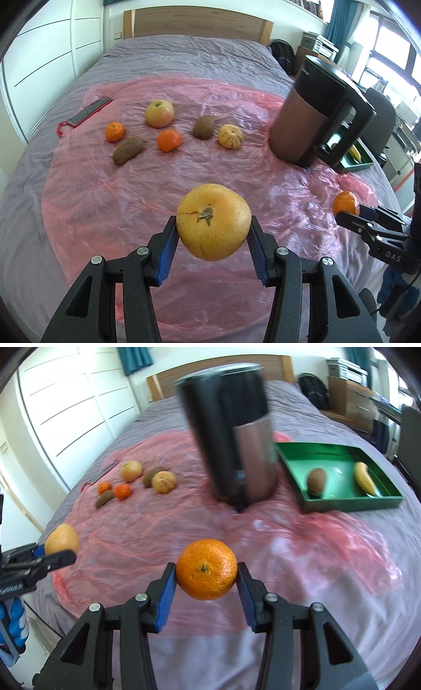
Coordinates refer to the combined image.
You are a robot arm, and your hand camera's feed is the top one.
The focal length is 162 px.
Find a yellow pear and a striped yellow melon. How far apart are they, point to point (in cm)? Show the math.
Yellow pear: pixel (213, 221), depth ≈ 9.3 cm
Striped yellow melon: pixel (231, 135), depth ≈ 31.3 cm
Difference across the image ≈ 11.6 cm
Depth difference = 31.3 - 9.3 = 22.0 cm
Distance = √(difference across the image² + depth difference²) = √(11.6² + 22.0²) = 24.9 cm
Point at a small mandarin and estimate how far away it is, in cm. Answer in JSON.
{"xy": [114, 132], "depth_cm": 28.9}
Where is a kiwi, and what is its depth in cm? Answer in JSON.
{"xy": [128, 150], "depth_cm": 27.3}
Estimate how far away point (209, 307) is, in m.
0.15
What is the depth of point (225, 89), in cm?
46.4
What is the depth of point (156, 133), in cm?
32.9
